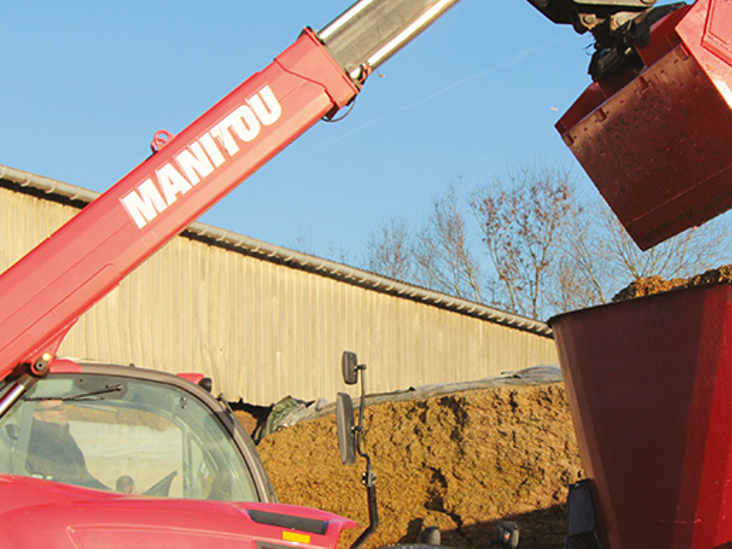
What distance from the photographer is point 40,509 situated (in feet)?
18.2

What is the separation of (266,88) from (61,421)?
6.53 feet

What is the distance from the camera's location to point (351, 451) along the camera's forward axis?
19.2 feet

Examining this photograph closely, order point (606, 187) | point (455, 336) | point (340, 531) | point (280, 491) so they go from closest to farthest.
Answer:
point (340, 531) < point (606, 187) < point (280, 491) < point (455, 336)

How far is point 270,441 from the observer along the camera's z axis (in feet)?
55.5

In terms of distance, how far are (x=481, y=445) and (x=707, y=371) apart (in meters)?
9.24

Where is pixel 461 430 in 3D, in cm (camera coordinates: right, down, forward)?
(119, 195, 1620)

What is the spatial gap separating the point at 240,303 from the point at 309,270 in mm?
2315

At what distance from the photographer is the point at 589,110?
733 centimetres

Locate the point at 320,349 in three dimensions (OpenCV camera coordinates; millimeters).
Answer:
(-870, 1425, 24695)

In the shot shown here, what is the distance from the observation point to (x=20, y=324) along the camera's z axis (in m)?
6.14

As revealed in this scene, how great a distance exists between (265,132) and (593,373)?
2.41 meters

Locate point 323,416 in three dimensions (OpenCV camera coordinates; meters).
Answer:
(-0.59, 1.97, 17.96)

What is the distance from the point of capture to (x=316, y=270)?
81.5 ft

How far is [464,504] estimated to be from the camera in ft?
50.5

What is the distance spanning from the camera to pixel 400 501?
51.7 ft

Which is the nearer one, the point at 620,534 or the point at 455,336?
the point at 620,534

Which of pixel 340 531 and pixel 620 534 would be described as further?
pixel 620 534

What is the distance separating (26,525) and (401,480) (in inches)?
427

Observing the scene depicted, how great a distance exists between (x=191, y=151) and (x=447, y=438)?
10.2m

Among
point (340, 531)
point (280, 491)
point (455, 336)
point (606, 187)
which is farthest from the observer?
point (455, 336)

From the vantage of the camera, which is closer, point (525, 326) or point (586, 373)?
point (586, 373)

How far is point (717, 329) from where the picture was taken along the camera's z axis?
680cm
